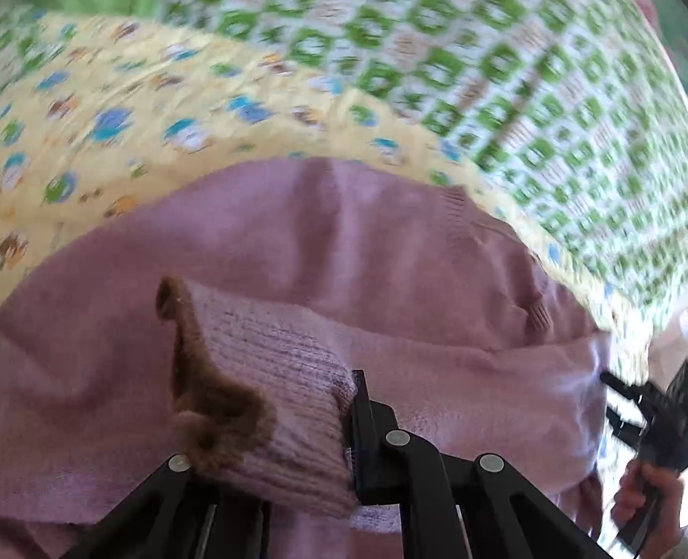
Operator: Check whether the distance from the camera to pixel (319, 165) is below 30 cm.
(1) No (2) Yes
Robot: 2
Operator: farther from camera: pixel (449, 264) or pixel (344, 465)?
(1) pixel (344, 465) (2) pixel (449, 264)
Robot: 2
Operator: In this picture, how far from the camera is pixel (123, 334)?
(1) 6.8 cm (2) 10.5 cm
Robot: 2
